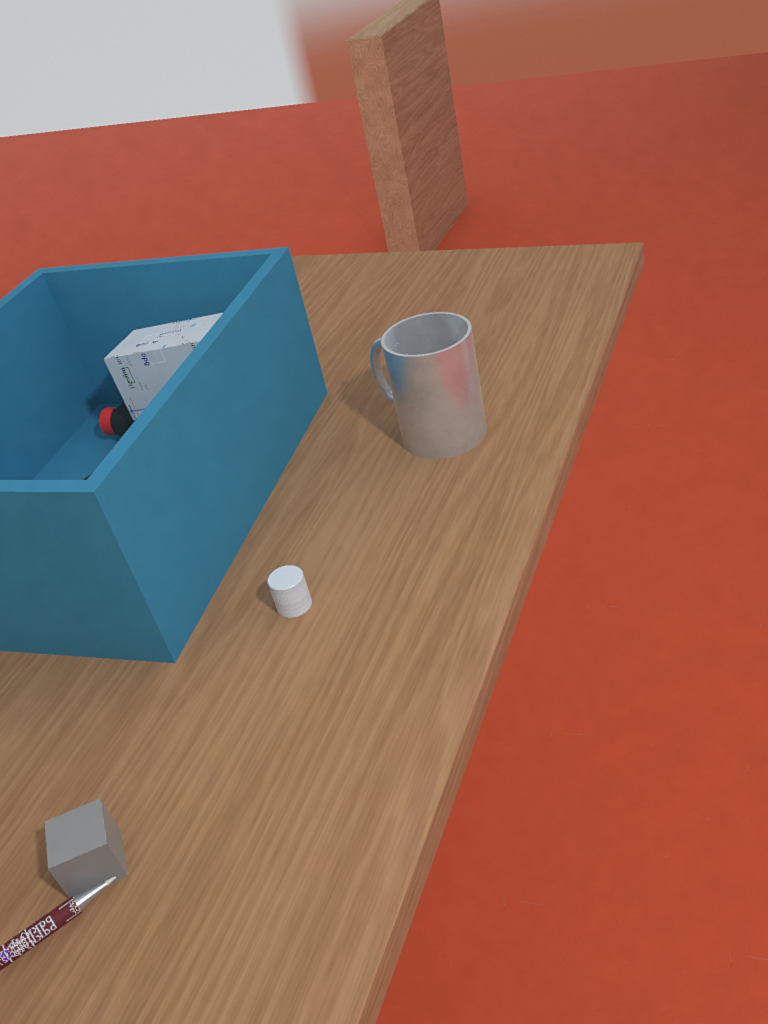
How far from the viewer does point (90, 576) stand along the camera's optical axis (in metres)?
0.695

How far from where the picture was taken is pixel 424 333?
898mm

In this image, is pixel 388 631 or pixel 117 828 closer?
pixel 117 828

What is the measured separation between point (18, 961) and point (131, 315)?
0.667 m

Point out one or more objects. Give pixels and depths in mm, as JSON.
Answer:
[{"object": "block", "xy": [84, 848], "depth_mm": 569}, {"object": "mug", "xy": [432, 383], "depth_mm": 839}]

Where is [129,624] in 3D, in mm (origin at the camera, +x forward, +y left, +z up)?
(720, 196, -87)

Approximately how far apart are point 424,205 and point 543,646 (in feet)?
6.205

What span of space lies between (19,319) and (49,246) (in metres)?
3.423

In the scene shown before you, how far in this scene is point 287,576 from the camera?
2.442 ft

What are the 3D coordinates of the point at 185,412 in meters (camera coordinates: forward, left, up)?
(0.748, 0.159, 0.079)

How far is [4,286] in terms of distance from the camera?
12.419ft

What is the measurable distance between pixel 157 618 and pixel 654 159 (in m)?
3.330

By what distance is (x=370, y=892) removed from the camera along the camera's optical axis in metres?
0.550

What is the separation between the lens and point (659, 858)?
132.6 centimetres

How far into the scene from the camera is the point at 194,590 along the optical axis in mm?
764

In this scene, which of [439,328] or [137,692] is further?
[439,328]

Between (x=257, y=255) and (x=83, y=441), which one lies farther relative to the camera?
(x=83, y=441)

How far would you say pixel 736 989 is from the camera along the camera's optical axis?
1.170 metres
